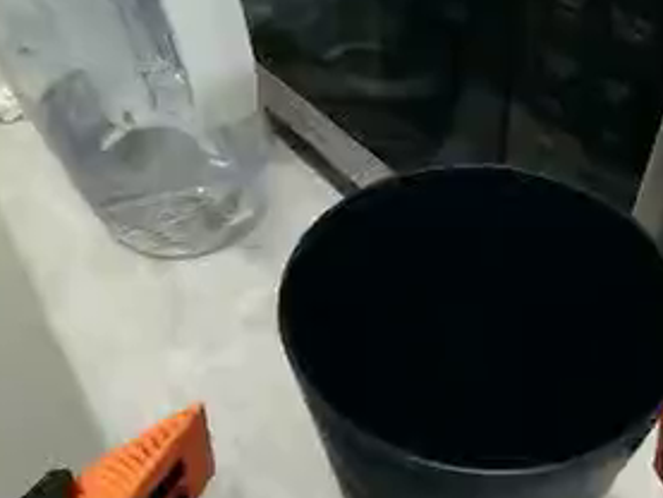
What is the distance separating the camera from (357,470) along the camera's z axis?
0.380ft

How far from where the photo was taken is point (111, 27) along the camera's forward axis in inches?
10.62

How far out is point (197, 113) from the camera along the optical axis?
0.829 ft

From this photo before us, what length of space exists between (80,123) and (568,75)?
23.7 centimetres

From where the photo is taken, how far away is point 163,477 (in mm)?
157

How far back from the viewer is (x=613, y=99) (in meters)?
0.17

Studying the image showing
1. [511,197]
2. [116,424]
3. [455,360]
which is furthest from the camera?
[116,424]

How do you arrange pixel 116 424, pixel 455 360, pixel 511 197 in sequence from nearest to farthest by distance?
pixel 511 197, pixel 455 360, pixel 116 424

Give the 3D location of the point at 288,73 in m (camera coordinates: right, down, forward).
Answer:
(-0.026, -0.116, 0.398)

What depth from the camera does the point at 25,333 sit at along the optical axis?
783 millimetres

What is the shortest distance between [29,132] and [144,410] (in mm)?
324

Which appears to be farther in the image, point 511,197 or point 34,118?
point 34,118

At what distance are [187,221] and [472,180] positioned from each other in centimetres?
25.0

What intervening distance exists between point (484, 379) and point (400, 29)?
0.541 feet

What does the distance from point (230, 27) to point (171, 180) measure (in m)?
0.13

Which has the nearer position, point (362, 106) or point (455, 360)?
point (455, 360)

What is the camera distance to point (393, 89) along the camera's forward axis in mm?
292

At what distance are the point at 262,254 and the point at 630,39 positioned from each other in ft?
0.88

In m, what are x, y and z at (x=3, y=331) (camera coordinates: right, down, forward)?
(-0.393, 0.104, 0.765)

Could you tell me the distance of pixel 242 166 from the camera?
34.4 cm

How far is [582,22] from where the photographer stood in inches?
6.83

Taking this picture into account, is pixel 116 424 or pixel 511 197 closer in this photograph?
pixel 511 197

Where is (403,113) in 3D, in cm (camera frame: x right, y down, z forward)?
(3.8, -6.9, 29.3)
